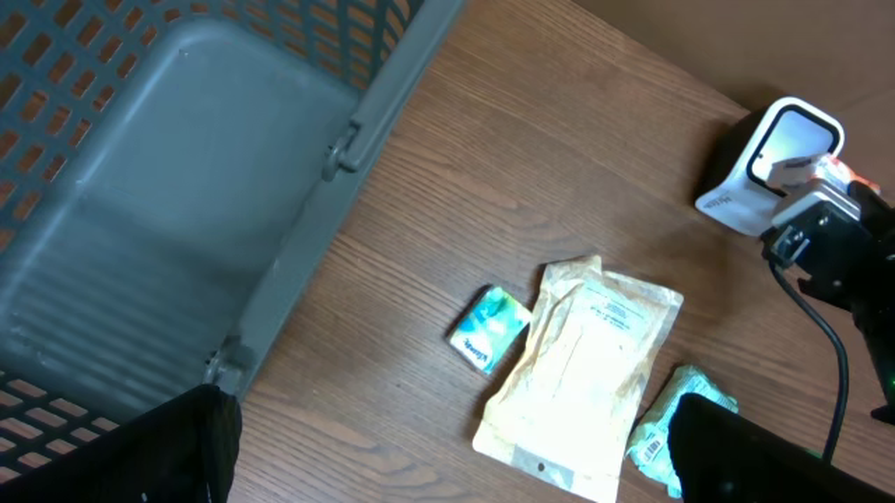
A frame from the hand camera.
Operator: Gripper's trailing side when heading for the small teal packet at column 495, row 320, camera view: right or left?
Robot: left
Operator: If the photo were read like a map with north at the top, which of the beige pouch or the small teal packet at column 495, row 320 would be further north?
Robot: the small teal packet
